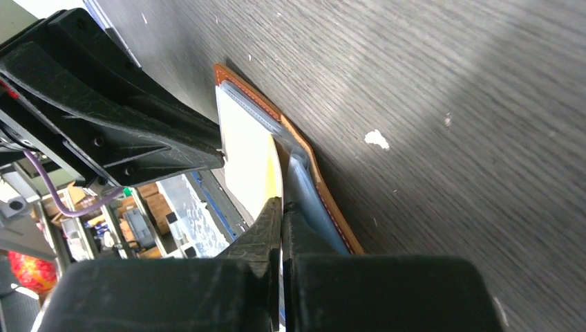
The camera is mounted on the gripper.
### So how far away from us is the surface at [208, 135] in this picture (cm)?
approx. 20 cm

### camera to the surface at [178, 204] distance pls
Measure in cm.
approx. 65 cm

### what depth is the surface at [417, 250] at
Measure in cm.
approx. 11 cm

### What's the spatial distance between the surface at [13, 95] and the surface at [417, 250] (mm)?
approx. 217 mm

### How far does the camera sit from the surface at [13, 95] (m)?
approx. 0.16 m

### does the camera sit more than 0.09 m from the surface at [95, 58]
yes

